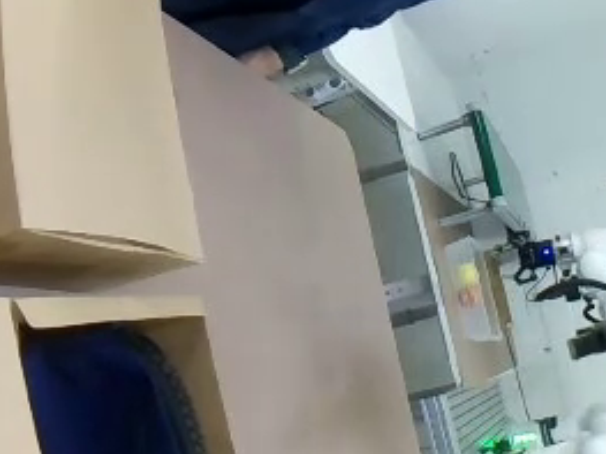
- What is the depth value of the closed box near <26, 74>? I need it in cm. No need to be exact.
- 41 cm
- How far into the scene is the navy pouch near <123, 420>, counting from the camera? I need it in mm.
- 457 mm
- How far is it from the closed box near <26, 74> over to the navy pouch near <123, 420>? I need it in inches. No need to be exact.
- 8 in
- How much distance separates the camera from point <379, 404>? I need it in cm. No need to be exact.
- 106 cm
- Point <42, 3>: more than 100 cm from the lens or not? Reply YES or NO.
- NO
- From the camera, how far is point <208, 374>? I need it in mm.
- 529 mm
